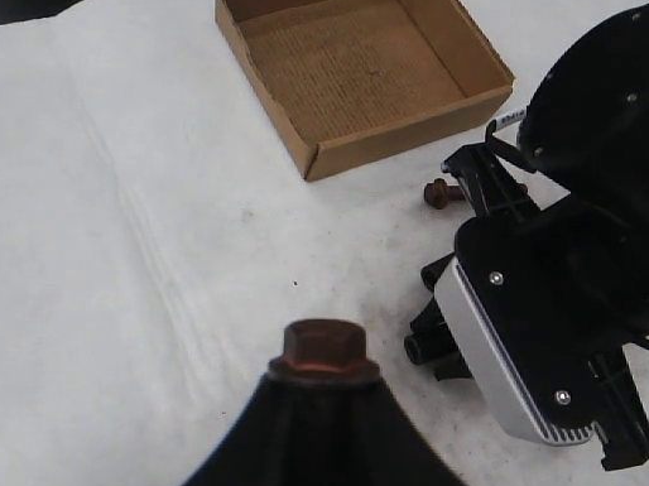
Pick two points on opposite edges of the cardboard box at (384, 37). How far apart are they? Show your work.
Real span ≈ 16.7 cm
Endpoints: (250, 83), (466, 10)
Span in the image = √((466 - 250)² + (83 - 10)²) = 228 px
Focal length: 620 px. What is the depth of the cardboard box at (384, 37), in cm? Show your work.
Depth = focal length · real span / span in the image = 620 · 16.7 / 228 = 45.4 cm
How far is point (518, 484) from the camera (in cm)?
33.6
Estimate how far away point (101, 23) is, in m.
0.432
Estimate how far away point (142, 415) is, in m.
0.318
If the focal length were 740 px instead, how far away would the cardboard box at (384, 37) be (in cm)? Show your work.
Depth = focal length · real span / span in the image = 740 · 16.7 / 228 = 54.2 cm
